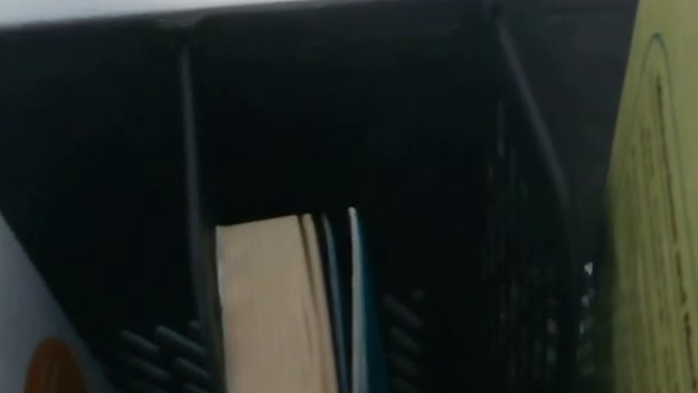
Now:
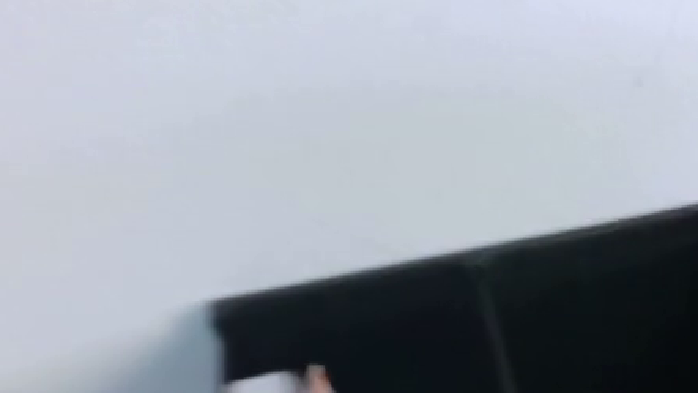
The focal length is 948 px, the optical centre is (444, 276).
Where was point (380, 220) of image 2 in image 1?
out of view
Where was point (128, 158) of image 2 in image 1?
out of view
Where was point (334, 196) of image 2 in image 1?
out of view
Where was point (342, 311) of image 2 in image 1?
out of view
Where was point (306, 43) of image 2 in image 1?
out of view
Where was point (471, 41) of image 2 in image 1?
out of view
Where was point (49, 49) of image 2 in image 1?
out of view
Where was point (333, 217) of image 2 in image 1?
out of view
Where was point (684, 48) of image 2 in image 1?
out of view
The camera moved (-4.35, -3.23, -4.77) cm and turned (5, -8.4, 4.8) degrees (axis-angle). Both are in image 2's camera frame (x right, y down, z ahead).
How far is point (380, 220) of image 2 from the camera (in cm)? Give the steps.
Same point in image 1: out of view, so can't triangulate
Estimated depth: about 28.9 cm
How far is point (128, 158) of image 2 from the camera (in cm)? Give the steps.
Same point in image 1: out of view, so can't triangulate
Estimated depth: about 26.3 cm
